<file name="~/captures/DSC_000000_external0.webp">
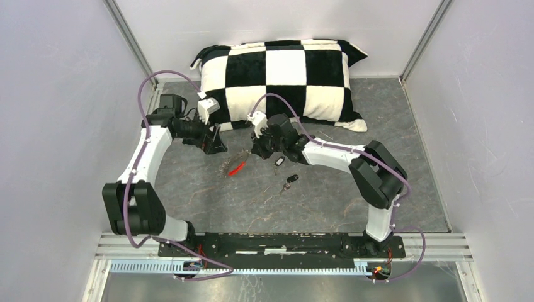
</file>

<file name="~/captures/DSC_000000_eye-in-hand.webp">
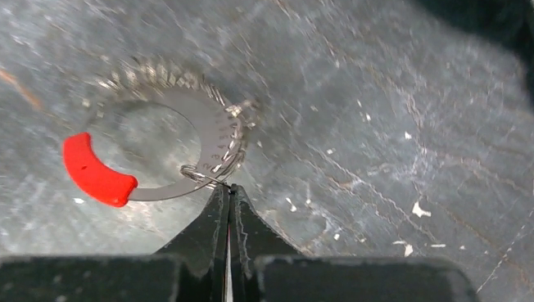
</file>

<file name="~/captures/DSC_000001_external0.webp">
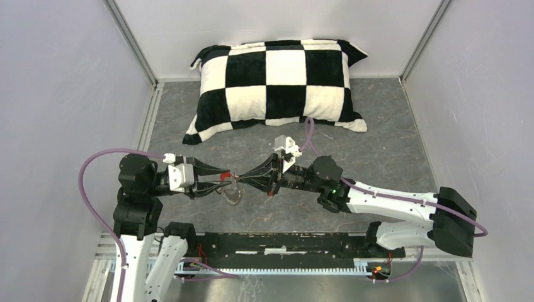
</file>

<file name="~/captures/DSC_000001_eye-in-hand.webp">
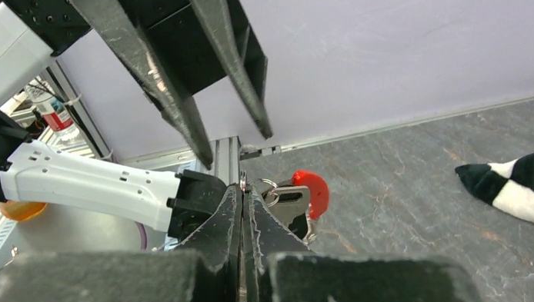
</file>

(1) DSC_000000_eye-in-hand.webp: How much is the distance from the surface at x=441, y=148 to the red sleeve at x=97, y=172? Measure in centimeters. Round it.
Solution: 20 centimeters
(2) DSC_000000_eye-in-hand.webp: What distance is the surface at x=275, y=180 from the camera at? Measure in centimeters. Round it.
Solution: 23 centimeters
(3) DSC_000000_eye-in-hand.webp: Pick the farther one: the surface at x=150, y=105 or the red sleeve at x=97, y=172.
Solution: the surface at x=150, y=105
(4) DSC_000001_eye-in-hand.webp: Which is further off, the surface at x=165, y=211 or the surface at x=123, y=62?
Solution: the surface at x=165, y=211
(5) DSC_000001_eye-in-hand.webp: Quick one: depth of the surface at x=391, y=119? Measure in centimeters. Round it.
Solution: 75 centimeters
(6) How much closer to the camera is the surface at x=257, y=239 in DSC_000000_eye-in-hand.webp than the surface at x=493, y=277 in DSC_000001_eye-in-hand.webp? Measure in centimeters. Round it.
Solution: 32 centimeters
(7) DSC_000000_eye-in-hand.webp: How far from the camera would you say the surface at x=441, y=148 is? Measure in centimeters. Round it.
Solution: 23 centimeters
